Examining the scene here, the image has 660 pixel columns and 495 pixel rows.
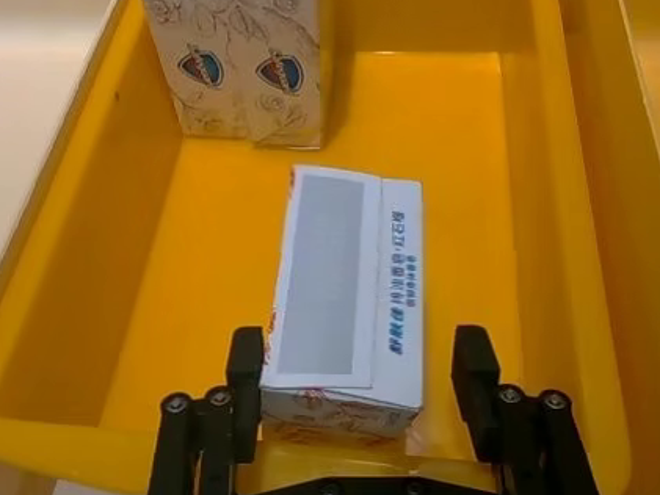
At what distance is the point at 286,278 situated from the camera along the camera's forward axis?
0.144 meters

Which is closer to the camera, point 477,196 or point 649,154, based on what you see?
point 649,154

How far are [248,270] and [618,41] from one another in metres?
0.165

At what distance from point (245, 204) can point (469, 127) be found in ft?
0.371

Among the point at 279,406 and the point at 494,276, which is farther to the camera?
the point at 494,276

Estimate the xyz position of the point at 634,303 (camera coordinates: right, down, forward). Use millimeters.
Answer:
(77, 14, 156)

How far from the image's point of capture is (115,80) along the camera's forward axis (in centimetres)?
23.5

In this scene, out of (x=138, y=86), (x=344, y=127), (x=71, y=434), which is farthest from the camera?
(x=344, y=127)

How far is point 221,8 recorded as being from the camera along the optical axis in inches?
9.10

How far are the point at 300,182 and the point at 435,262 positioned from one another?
4.68 inches

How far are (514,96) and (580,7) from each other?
64mm

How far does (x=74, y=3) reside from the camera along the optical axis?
1.105 feet

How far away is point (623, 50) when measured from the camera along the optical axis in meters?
0.164

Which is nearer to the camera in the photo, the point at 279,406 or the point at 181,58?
the point at 279,406

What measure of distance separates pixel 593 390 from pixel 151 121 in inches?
7.91

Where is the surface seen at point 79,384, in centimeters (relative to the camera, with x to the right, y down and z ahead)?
(-8.8, 4.8, 21.5)

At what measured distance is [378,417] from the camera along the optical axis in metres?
0.139

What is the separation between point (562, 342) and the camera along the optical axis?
18.2 cm

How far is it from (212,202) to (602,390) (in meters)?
0.185

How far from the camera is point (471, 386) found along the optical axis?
0.152 m

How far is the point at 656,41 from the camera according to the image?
1.008ft

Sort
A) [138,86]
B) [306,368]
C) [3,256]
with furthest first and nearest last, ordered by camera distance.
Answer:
[138,86] → [3,256] → [306,368]

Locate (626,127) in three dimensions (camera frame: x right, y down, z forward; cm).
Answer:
(7.9, -3.2, 16.3)
